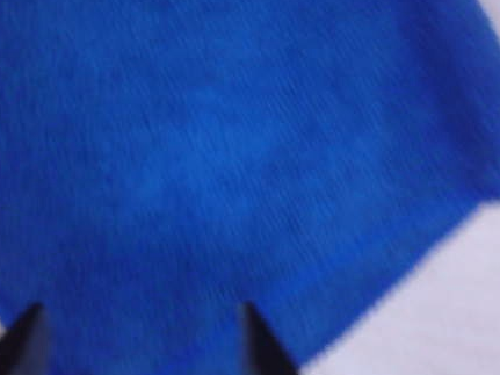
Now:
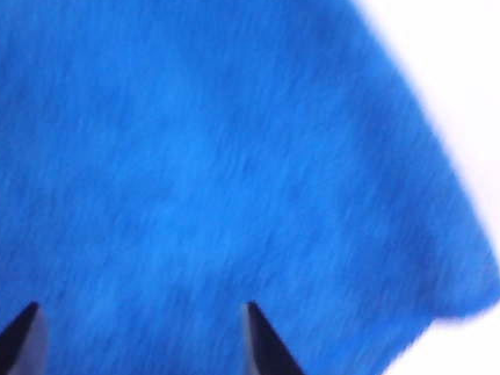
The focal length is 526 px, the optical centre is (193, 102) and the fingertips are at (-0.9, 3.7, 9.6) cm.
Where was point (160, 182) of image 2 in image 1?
[201, 70]
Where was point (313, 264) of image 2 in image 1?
[355, 152]
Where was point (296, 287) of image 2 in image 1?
[337, 174]
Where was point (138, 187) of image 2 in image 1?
[179, 75]
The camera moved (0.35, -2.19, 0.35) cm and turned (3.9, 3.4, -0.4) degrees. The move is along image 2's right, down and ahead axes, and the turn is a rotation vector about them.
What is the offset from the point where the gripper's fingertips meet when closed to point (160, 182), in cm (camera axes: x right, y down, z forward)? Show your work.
In image 1: (201, 70)
Lens distortion: small
With the camera's turn undone = (201, 70) rotated by (-3.9, -3.4, 0.4) degrees = (170, 106)
Shift in y = 106 - 182 = -76 px
Pixels from centre = 106 - 102 = 4 px
Depth = (focal length * move down - pixels from centre * move ahead) / shift = (526 * (-2.19) - 4 * 0.35) / (-76) = (-1151.94 - 1.4) / (-76) = -1153.34 / (-76) = 15.2 cm
Right of the camera = (x - centre x) * depth / focal length = (160 - 193) * 15.2 / 526 = -1.0 cm
Down from the camera = (y - centre y) * depth / focal length = (182 - 102) * 15.2 / 526 = 2.3 cm
Offset = (right, down, depth) - fingertips = (-1.0, 2.3, 15.2) - (-0.9, 3.7, 9.6) = (-0.1, -1.4, 5.6) cm
Would the fingertips close on that exact spot? no
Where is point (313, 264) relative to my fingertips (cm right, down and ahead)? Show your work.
In image 1: (355, 152)
Lens distortion: small
With the camera's turn undone = (355, 152) rotated by (-3.9, -3.4, 0.4) degrees = (322, 188)
Shift in y = 188 - 264 = -76 px
Pixels from centre = 188 - 102 = 86 px
Depth = (focal length * move down - pixels from centre * move ahead) / shift = (526 * (-2.19) - 86 * 0.35) / (-76) = (-1151.94 - 30.1) / (-76) = -1182.04 / (-76) = 15.6 cm
Right of the camera = (x - centre x) * depth / focal length = (313 - 193) * 15.6 / 526 = 3.6 cm
Down from the camera = (y - centre y) * depth / focal length = (264 - 102) * 15.6 / 526 = 4.8 cm
Offset = (right, down, depth) - fingertips = (3.6, 4.8, 15.6) - (-0.9, 3.7, 9.6) = (4.5, 1.1, 6.0) cm
Would the fingertips close on that exact spot? no
